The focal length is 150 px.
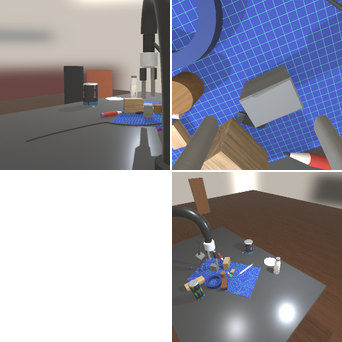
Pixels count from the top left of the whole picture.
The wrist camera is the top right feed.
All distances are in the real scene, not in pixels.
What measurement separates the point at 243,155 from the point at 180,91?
96 mm

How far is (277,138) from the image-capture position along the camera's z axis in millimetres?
211

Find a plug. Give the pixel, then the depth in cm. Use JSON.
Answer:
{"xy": [246, 120], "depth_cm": 19.0}

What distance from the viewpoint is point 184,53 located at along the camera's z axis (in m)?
0.148

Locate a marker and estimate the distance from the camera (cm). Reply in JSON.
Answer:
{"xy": [311, 159], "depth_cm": 20.2}

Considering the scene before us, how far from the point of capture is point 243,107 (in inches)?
5.42

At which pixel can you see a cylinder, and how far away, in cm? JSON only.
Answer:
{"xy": [179, 92], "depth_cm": 15.4}

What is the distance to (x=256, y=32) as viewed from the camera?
161 millimetres

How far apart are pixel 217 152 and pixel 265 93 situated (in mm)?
75

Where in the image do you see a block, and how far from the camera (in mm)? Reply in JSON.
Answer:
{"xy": [270, 97], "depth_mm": 133}

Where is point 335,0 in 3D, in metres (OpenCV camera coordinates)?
(0.078, -0.084, 0.143)

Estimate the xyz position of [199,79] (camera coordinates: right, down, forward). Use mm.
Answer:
(-66, -6, 179)

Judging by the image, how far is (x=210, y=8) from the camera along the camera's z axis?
0.436ft

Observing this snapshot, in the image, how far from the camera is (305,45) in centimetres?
16.3

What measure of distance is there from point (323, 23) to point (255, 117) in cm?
12.0

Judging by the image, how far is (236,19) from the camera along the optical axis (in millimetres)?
157

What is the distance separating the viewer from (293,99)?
0.133 m

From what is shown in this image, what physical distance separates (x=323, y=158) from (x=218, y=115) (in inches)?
6.25
